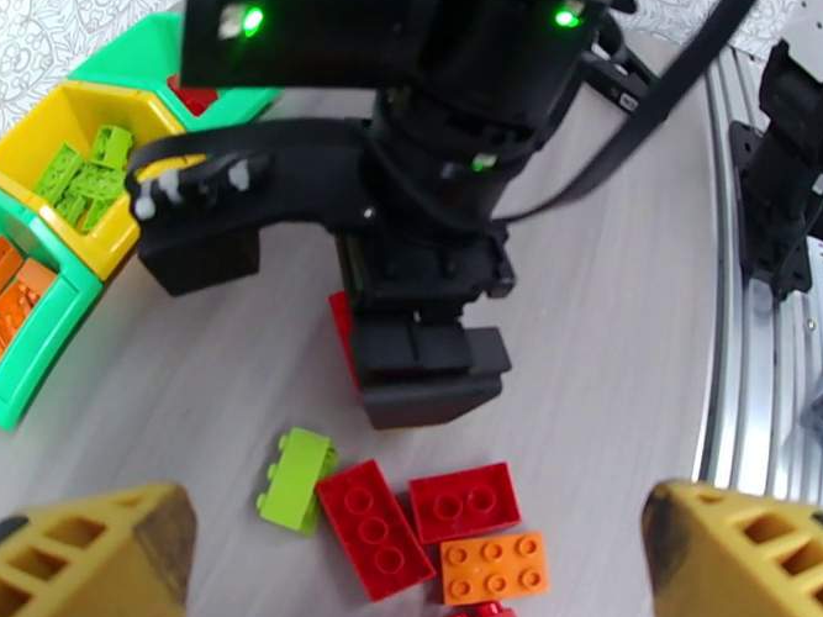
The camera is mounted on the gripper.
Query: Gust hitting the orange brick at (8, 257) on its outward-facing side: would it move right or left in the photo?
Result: Right
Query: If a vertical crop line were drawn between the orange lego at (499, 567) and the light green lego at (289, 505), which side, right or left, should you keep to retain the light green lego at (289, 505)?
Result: Left
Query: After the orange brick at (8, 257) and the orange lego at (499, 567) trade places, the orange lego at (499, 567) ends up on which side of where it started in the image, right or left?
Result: Left
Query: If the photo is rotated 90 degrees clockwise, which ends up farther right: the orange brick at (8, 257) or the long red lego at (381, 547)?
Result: The orange brick
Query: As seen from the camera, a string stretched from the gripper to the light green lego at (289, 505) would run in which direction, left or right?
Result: Left
